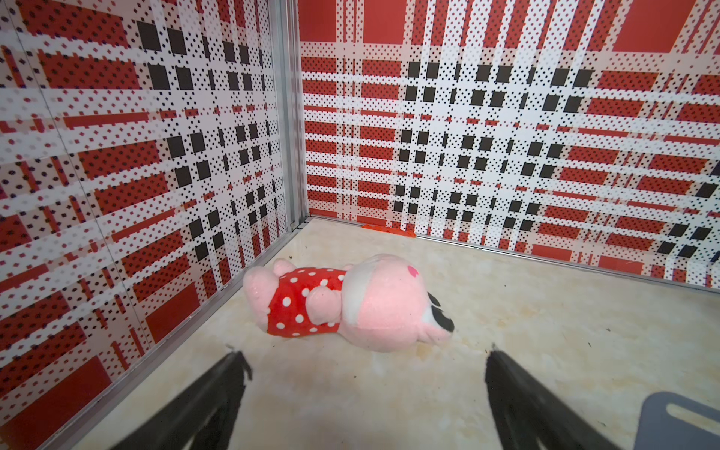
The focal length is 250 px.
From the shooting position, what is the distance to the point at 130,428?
0.660ft

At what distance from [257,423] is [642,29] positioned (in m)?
0.626

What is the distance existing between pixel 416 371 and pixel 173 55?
0.413m

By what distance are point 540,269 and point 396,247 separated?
0.792ft

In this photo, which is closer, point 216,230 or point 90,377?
point 90,377

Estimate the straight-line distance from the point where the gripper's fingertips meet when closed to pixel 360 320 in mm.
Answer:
135

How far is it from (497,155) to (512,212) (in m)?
0.111

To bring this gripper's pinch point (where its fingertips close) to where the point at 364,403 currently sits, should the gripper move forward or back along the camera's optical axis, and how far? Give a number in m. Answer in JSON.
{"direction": "forward", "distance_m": 0.133}

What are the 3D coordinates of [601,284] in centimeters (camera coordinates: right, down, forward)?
(37.1, 9.2, 39.6)

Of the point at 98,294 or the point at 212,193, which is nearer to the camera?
the point at 98,294

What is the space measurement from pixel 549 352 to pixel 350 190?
1.340 feet

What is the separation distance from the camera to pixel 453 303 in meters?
0.343

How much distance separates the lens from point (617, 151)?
0.408 meters

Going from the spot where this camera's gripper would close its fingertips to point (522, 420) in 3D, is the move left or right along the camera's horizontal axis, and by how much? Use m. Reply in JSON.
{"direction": "right", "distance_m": 0.048}

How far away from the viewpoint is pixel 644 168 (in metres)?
0.407

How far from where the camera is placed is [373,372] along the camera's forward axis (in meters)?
0.253

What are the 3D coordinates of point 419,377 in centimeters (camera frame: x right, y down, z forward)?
(5.4, 14.4, 25.1)

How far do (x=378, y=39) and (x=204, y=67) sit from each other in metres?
0.268

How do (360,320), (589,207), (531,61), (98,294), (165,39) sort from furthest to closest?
(589,207)
(531,61)
(165,39)
(98,294)
(360,320)

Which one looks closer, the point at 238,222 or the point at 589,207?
the point at 238,222

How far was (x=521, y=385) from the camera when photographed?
0.249 ft

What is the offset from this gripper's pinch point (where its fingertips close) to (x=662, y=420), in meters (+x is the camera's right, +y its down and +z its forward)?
(0.148, 0.041, 0.031)

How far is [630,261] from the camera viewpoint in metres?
0.470

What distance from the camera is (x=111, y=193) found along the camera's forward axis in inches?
9.69

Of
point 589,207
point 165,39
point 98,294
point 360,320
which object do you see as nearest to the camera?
point 360,320

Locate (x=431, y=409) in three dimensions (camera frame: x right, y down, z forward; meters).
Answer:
(0.059, 0.157, 0.226)

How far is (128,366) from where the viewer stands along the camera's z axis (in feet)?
0.946
